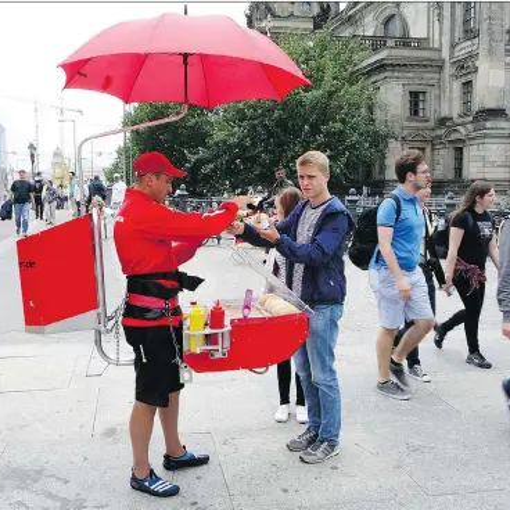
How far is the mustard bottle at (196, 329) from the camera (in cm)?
333.2
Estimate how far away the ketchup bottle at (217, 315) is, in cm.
334.6
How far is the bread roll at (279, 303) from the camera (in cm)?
360.2
